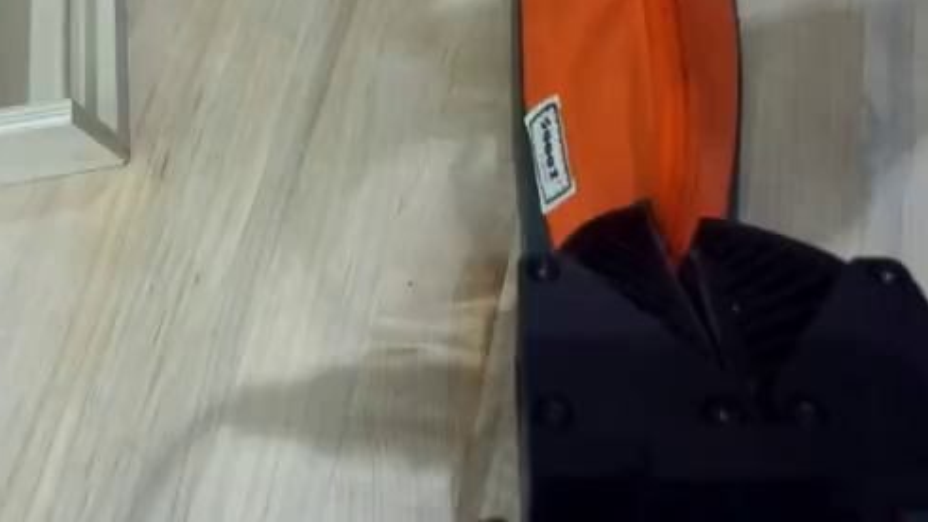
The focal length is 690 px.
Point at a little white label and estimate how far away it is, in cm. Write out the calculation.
Location: (543, 121)
Endpoints: (540, 103), (559, 203)
Size in the image = sqrt((559 - 540)^2 + (203 - 103)^2) = 102 px
Actual size: about 3.5 cm
Depth = focal length * actual size / size in the image = 690 * 3.5 / 102 = 23.7 cm
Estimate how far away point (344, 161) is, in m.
0.287
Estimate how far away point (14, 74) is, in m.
0.271
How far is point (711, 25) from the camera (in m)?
0.214
